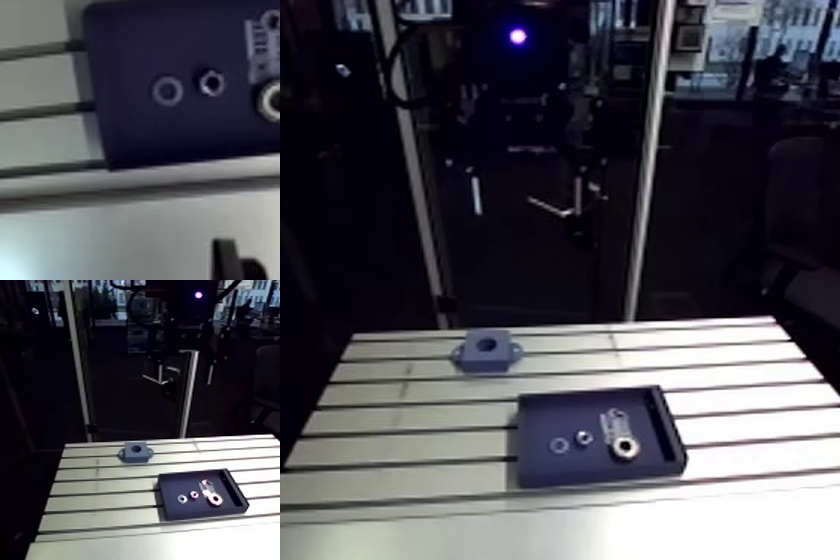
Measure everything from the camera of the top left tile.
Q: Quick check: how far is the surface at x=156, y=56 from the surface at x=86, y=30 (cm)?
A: 6.0 cm
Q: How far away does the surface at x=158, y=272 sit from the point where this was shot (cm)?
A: 52.5 cm
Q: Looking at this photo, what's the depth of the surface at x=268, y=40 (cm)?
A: 44.9 cm
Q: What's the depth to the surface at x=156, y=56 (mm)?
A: 459 mm
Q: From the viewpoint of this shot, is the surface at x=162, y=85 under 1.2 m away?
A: Yes
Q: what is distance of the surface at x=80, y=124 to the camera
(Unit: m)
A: 0.488 m
